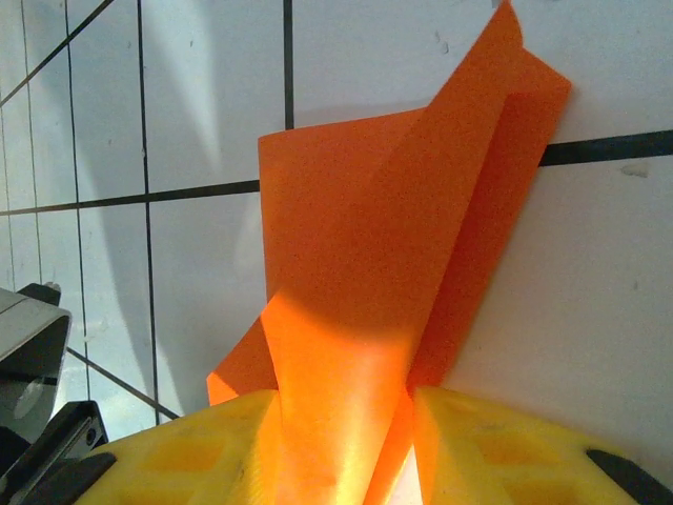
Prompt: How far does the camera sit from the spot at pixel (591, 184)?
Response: 74 mm

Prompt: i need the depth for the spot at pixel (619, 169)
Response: 71 mm

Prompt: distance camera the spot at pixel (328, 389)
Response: 88 mm

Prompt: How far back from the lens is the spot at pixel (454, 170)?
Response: 75 mm

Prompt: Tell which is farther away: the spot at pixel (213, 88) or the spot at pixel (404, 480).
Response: The spot at pixel (213, 88)

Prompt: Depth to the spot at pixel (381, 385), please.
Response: 85 mm

